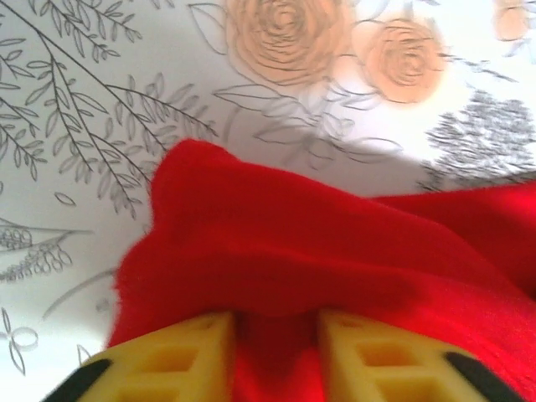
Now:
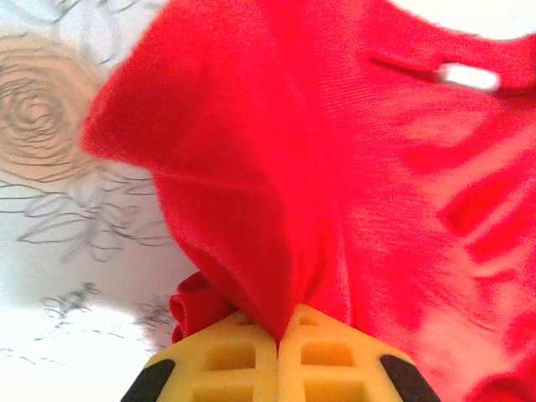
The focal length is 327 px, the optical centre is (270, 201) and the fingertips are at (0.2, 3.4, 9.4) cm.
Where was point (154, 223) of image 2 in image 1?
[363, 139]
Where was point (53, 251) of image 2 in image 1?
[277, 151]
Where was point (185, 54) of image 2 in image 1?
out of view
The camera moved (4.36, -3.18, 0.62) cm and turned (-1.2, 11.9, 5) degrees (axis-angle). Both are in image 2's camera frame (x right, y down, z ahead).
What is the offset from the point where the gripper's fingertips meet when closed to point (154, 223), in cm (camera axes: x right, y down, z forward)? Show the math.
Match in image 1: (363, 139)
Lens distortion: small
Without the rotation = (363, 139) rotated by (1.2, -11.9, -5) degrees = (287, 129)
Disparity in x = 287 - 154 = 133 px
Pixels from centre = 287 - 270 = 17 px
Depth = (focal length * move right - pixels from centre * move ahead) / disparity = (327 * 4.36 - 17 * 0.62) / 133 = (1425.72 - 10.54) / 133 = 1415.18 / 133 = 10.6 cm
Right of the camera = (x - centre x) * depth / focal length = (154 - 270) * 10.6 / 327 = -3.8 cm
Down from the camera = (y - centre y) * depth / focal length = (223 - 201) * 10.6 / 327 = 0.7 cm
Offset = (right, down, depth) - fingertips = (-3.8, 0.7, 10.6) - (0.2, 3.4, 9.4) = (-4.0, -2.7, 1.2) cm
Between the fingers? no
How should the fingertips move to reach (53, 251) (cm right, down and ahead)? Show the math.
Match in image 1: (277, 151)
Lens distortion: small
Without the rotation = (277, 151) rotated by (1.2, -11.9, -5) degrees = (204, 146)
Disparity in x = 204 - 53 = 151 px
Pixels from centre = 204 - 270 = -66 px
Depth = (focal length * move right - pixels from centre * move ahead) / disparity = (327 * 4.36 - (-66) * 0.62) / 151 = (1425.72 - (-40.92)) / 151 = 1466.64 / 151 = 9.7 cm
Right of the camera = (x - centre x) * depth / focal length = (53 - 270) * 9.7 / 327 = -6.4 cm
Down from the camera = (y - centre y) * depth / focal length = (251 - 201) * 9.7 / 327 = 1.5 cm
Offset = (right, down, depth) - fingertips = (-6.4, 1.5, 9.7) - (0.2, 3.4, 9.4) = (-6.6, -1.9, 0.3) cm
Between the fingers? no
